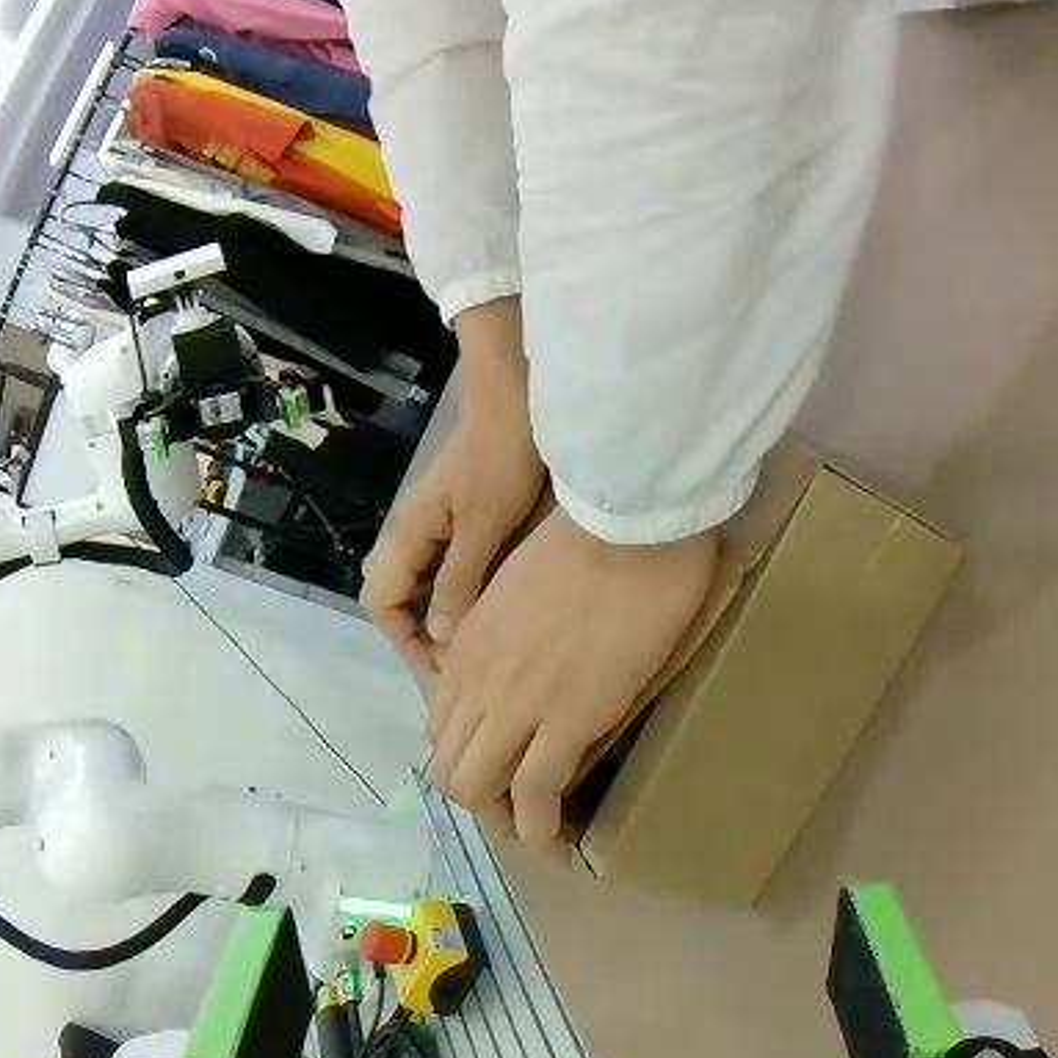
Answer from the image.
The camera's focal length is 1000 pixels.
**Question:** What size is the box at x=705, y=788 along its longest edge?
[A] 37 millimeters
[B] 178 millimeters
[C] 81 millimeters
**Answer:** [B]

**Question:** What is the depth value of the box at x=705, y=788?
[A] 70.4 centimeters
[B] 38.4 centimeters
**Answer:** [B]

